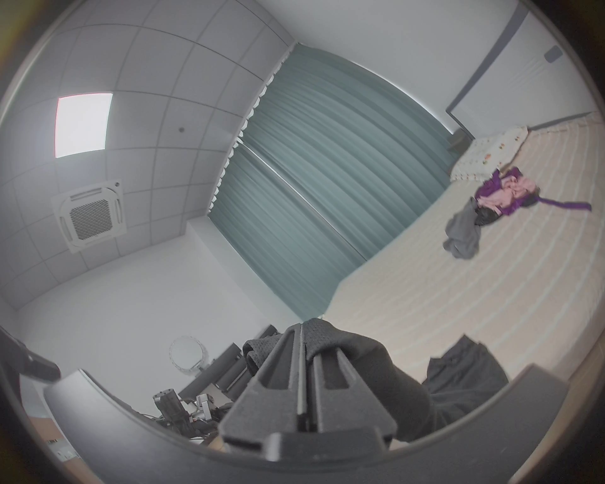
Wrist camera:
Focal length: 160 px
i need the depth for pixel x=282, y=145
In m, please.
1.94

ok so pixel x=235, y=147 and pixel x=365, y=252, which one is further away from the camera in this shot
pixel x=235, y=147

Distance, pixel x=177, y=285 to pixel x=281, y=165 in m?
2.49

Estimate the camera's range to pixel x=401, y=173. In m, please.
1.47

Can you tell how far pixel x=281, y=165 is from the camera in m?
2.04

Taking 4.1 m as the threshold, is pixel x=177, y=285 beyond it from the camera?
nope

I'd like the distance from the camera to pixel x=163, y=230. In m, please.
2.33

